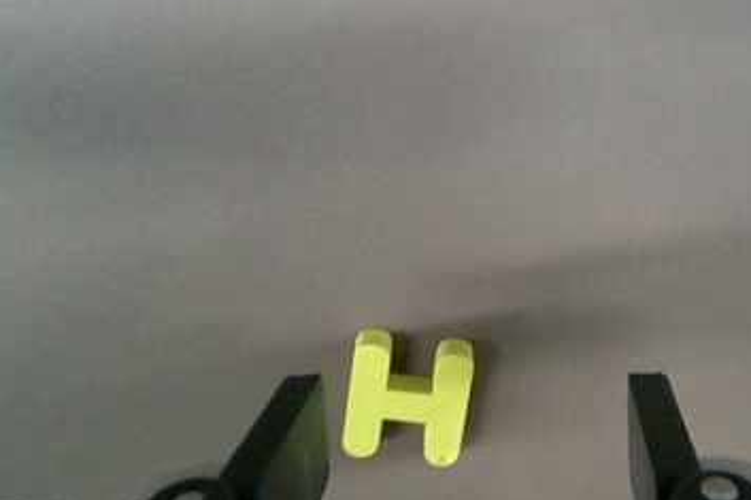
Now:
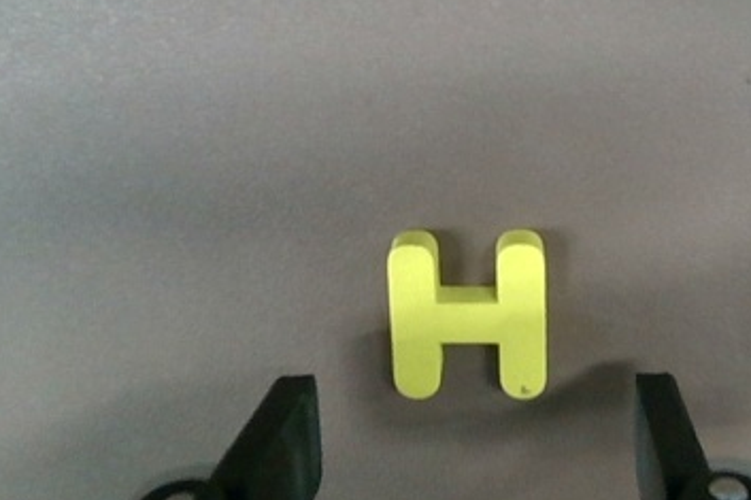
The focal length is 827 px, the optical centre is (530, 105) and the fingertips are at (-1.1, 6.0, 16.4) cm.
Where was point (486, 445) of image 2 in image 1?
out of view
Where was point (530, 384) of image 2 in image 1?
[447, 455]
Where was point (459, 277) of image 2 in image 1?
[406, 366]
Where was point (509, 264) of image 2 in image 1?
[445, 368]
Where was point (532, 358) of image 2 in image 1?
[452, 435]
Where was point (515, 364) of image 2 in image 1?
[438, 439]
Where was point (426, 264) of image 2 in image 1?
[382, 360]
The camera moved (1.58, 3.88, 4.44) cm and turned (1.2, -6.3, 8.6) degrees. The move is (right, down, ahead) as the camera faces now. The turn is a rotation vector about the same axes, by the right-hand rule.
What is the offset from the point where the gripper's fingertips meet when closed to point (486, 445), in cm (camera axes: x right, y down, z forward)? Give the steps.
In image 1: out of view, so can't triangulate
Estimated depth ≈ 17.0 cm
Right of the camera = (x − centre x) × depth / focal length = (486 − 530) × 17.0 / 827 = -0.9 cm
Down from the camera = (y − centre y) × depth / focal length = (445 − 105) × 17.0 / 827 = 7.0 cm
From the fingertips = (right, down, depth) − fingertips = (-0.9, 7.0, 17.0) − (-1.1, 6.0, 16.4) = (0.2, 1.0, 0.6) cm
Would the fingertips close on that exact spot? maybe
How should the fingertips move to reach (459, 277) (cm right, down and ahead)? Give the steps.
In image 1: (406, 366)
Lens distortion: small
With the camera's turn undone = (406, 366) rotated by (-1.2, 6.3, -8.6) degrees = (538, 392)
Parallax in y = 392 − 277 = 115 px
Pixels from centre = 392 − 105 = 287 px
Depth = (focal length × move down − pixels from centre × move ahead) / parallax = (827 × 3.88 − 287 × 4.44) / 115 = (3208.76 − 1274.28) / 115 = 1934.48 / 115 = 16.8 cm
Right of the camera = (x − centre x) × depth / focal length = (459 − 530) × 16.8 / 827 = -1.4 cm
Down from the camera = (y − centre y) × depth / focal length = (277 − 105) × 16.8 / 827 = 3.5 cm
From the fingertips = (right, down, depth) − fingertips = (-1.4, 3.5, 16.8) − (-1.1, 6.0, 16.4) = (-0.3, -2.5, 0.4) cm
Would the fingertips close on that exact spot? no
